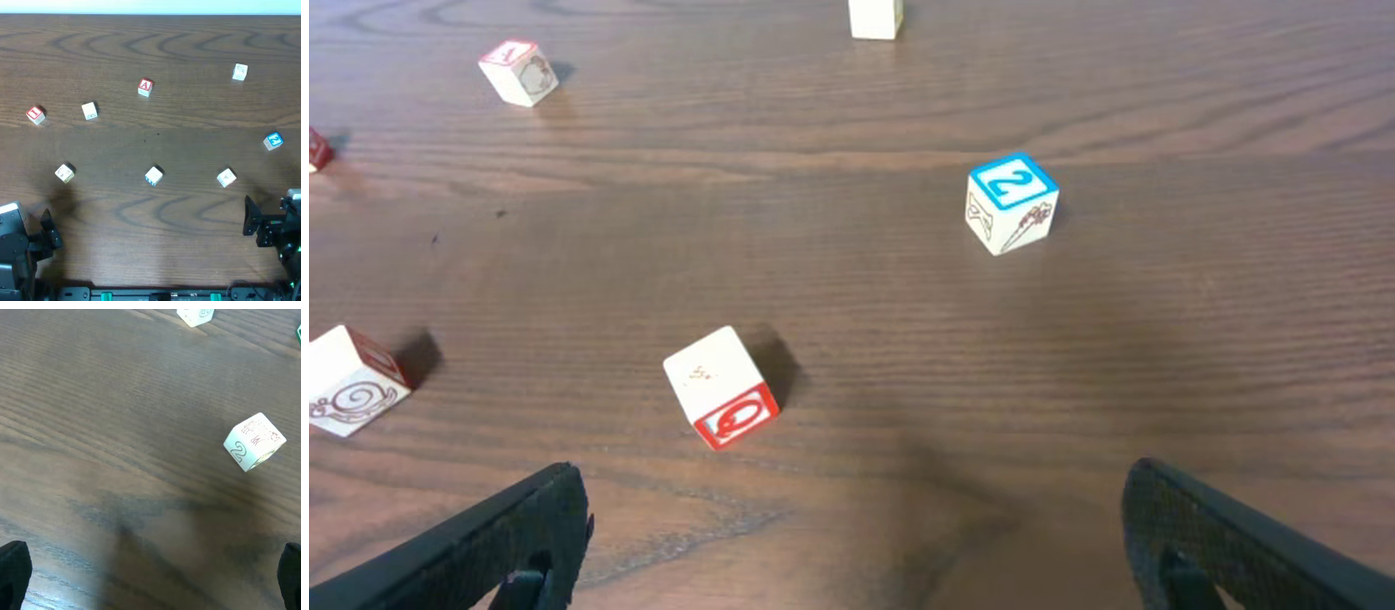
1. How much left-right adjustment before the fingers are lined up with the swirl cube at x=350, y=381?
1) 20.5 cm left
2) 20.5 cm right
1)
2. How far forward must the end effector still travel before its fingertips draw level with the white cube at x=722, y=389?
1) 16.1 cm
2) 10.0 cm
2)
3. Sideways distance, fingertips to the white cube at x=722, y=389?
1) 4.7 cm right
2) 4.7 cm left
2)
